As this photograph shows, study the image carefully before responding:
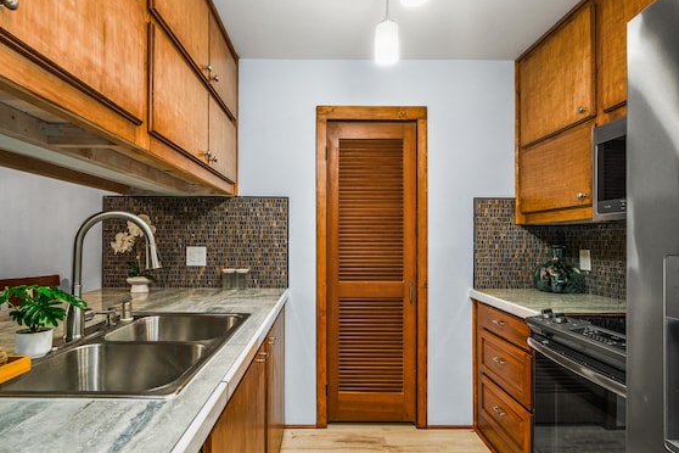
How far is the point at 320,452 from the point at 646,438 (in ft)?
6.07

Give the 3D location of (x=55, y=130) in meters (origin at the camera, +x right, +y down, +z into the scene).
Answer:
(-0.79, -0.26, 1.15)

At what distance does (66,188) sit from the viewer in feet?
5.83

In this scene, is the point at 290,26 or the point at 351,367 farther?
the point at 351,367

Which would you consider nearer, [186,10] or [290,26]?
[186,10]

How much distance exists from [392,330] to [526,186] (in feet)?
4.12

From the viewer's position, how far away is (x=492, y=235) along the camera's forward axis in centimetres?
280

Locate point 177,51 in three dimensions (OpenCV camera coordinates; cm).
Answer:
(-61, -65, 157)

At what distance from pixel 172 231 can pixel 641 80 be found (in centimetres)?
248

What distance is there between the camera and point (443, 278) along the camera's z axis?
2772mm

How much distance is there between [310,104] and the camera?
2.77 m

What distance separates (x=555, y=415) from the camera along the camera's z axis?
5.44 ft

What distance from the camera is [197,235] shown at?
2.70 metres

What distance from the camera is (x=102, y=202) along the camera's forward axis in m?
2.56

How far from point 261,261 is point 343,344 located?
2.53 ft

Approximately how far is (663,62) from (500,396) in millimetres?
1912

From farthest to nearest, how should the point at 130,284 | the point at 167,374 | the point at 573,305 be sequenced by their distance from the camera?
the point at 130,284 > the point at 573,305 > the point at 167,374

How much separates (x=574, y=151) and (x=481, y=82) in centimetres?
91

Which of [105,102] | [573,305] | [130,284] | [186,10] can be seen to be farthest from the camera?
[130,284]

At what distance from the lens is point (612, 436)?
123 centimetres

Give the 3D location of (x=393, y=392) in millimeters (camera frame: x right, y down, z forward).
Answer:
(355, 1094, 2749)

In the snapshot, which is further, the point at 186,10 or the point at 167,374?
the point at 186,10

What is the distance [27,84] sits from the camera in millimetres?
782
